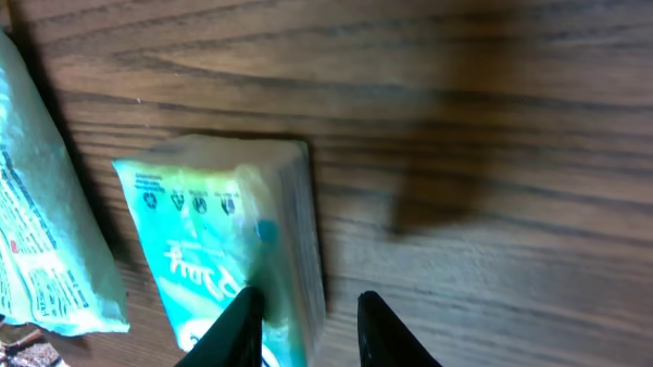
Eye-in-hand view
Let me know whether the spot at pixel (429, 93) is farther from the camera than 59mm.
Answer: Yes.
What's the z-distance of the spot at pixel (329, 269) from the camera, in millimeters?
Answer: 121mm.
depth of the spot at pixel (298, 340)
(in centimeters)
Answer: 9.4cm.
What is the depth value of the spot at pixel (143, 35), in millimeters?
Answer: 105mm.
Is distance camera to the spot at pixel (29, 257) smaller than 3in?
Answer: No.
